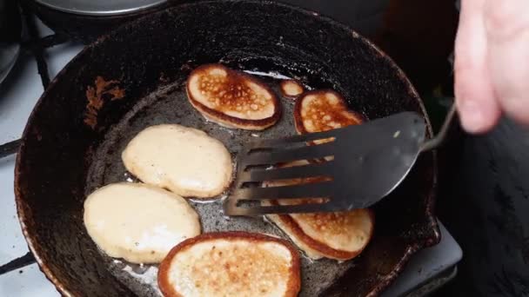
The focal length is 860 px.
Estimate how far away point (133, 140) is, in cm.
58.0
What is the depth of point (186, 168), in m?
0.56
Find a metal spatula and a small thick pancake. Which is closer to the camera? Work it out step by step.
Metal spatula: at (342, 170), depth ≈ 47.4 cm
Small thick pancake: at (138, 221), depth ≈ 53.5 cm
Compare the depths: 47.4 < 53.5
Closer to the camera: metal spatula
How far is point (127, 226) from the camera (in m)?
0.53
